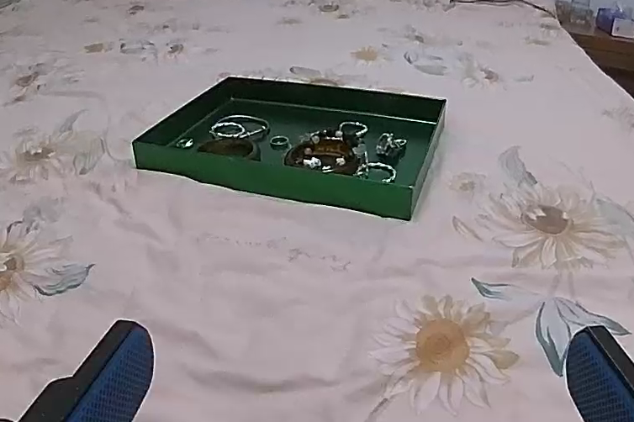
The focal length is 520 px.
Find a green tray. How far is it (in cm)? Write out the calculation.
Location: (294, 111)
Edge pixels: (166, 117), (431, 161)
Apparent size = sqrt((431 - 166)**2 + (161 - 117)**2) = 269 px
Physical size ~ 31.0 cm
Distance = focal length * physical size / apparent size = 520 * 31.0 / 269 = 59.9 cm
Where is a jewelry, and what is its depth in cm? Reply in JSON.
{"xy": [238, 126], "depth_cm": 61.2}
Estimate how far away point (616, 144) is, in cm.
59.6
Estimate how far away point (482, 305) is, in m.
0.36
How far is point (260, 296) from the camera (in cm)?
36.7
